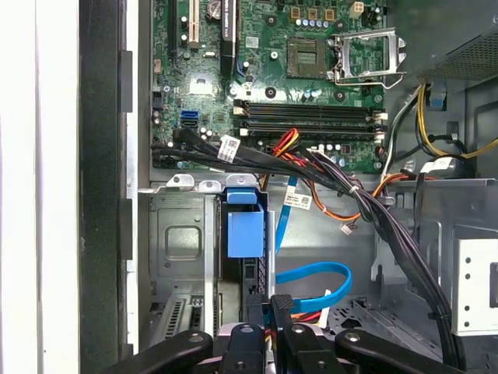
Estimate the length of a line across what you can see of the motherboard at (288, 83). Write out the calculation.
True size ≈ 24.1 cm
Endpoints: (152, 81), (382, 86)
Size in the image = √((382 − 152)² + (86 − 81)²) = 230 px
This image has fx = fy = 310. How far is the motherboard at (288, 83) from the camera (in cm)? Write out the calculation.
Depth = focal length × true size / size in the image = 310 × 24.1 / 230 = 32.5 cm
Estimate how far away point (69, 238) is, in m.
0.316
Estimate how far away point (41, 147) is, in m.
0.312
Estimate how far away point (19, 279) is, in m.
0.311
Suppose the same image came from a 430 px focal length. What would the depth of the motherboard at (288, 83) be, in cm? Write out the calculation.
Depth = focal length × true size / size in the image = 430 × 24.1 / 230 = 45.1 cm
